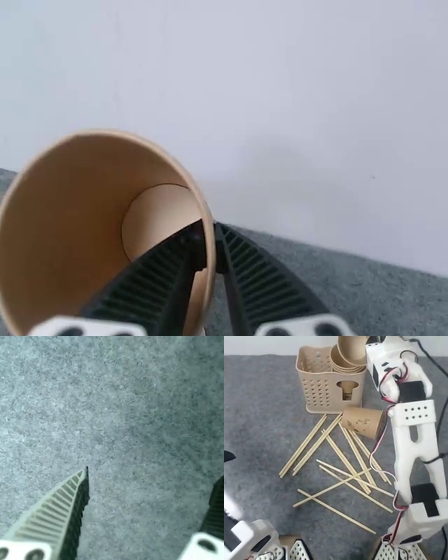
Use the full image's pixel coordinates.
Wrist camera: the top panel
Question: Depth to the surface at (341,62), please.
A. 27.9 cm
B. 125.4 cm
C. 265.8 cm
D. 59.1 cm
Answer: A. 27.9 cm

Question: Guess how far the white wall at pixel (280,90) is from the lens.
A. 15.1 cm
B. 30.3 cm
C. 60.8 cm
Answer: B. 30.3 cm

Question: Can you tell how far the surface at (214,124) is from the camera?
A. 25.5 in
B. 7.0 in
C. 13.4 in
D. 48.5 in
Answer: C. 13.4 in

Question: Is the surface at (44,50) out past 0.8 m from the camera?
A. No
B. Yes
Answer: A. No

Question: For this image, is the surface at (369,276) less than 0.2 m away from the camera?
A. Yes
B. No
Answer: B. No

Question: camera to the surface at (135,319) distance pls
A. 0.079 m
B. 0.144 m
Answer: A. 0.079 m

